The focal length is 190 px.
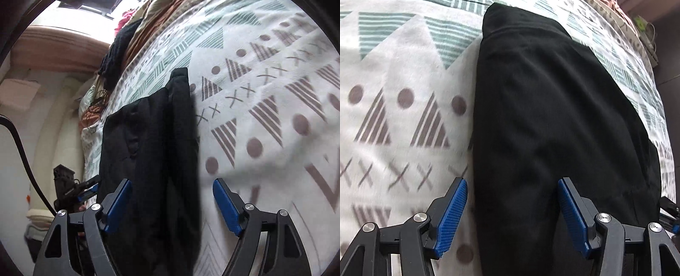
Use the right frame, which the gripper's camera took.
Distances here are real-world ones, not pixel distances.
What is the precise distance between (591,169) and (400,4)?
10.05 inches

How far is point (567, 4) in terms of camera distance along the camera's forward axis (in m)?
0.342

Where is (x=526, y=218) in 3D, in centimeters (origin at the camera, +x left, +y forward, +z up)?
(-1.0, 10.7, -5.0)

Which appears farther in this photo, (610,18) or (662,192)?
(610,18)

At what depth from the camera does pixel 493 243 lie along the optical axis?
107 mm

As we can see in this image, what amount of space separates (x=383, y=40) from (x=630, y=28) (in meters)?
0.788

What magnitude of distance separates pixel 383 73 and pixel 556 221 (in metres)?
0.172

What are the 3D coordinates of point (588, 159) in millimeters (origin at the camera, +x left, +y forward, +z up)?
(-64, 143, -17)

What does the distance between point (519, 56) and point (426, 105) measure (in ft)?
0.268

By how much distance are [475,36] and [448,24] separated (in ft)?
0.110

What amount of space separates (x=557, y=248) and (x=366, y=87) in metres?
0.183

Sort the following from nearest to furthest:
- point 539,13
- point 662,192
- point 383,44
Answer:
1. point 383,44
2. point 539,13
3. point 662,192

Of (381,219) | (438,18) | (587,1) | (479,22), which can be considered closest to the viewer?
(381,219)

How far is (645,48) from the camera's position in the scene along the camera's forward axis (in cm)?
104.7

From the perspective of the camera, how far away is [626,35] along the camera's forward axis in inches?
21.14

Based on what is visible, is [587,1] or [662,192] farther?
[587,1]

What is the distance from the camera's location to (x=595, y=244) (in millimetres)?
64

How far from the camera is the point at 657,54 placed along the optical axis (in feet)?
3.742

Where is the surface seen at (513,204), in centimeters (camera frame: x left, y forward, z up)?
(-0.2, 10.9, -4.0)

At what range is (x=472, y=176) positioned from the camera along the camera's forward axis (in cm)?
13.9

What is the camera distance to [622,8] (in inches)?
39.11

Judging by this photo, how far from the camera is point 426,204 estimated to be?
11.6 cm

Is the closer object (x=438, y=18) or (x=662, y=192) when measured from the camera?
(x=438, y=18)
